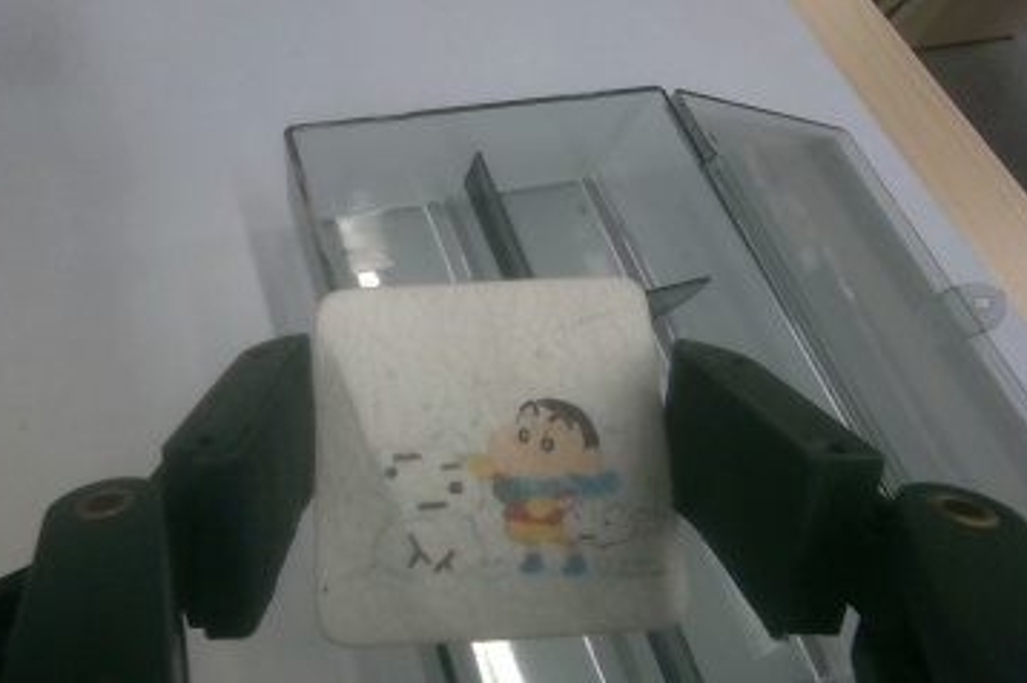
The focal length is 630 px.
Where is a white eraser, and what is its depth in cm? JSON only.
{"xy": [497, 520], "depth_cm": 8.4}
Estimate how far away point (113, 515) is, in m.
0.063
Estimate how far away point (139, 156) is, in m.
0.205
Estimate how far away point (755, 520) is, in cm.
7.1
